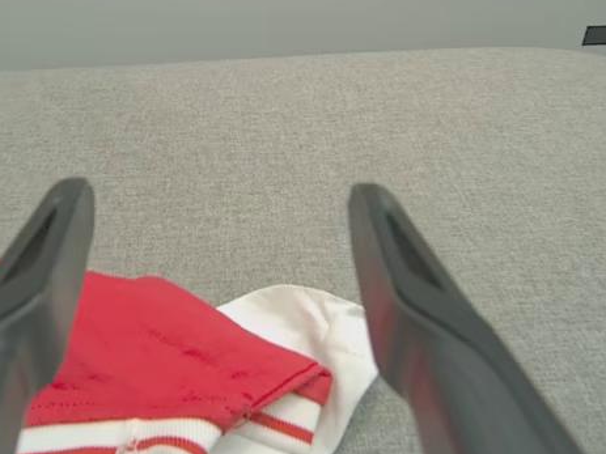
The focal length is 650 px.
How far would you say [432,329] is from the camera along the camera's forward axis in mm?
83

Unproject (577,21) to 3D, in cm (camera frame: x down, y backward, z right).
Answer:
(-19.8, -63.9, 26.1)

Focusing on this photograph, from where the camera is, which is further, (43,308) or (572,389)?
(572,389)

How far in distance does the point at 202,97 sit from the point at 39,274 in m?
0.31

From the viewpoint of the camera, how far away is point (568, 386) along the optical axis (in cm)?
24.1

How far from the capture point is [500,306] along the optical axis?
0.867 ft

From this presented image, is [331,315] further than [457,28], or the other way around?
[457,28]

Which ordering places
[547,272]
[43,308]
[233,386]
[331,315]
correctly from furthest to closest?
[547,272] > [331,315] > [233,386] > [43,308]

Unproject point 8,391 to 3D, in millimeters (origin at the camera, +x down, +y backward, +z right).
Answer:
(20, -74, -35)

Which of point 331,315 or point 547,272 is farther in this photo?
point 547,272

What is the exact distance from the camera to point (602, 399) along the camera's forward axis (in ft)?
0.78

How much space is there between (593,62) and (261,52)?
298mm

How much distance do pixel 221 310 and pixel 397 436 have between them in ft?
0.23

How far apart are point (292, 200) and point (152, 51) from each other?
0.39 m

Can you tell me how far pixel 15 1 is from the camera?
0.58m

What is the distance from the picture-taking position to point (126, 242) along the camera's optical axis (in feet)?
0.90

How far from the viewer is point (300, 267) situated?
0.27m

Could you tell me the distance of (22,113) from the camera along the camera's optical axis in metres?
0.36

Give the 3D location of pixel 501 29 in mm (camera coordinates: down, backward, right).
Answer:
(-192, -637, 191)

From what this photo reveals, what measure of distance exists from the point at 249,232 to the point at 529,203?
0.429 feet

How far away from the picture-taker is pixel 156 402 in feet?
0.59

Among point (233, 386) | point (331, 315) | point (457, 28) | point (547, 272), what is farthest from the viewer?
point (457, 28)

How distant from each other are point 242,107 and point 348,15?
286mm
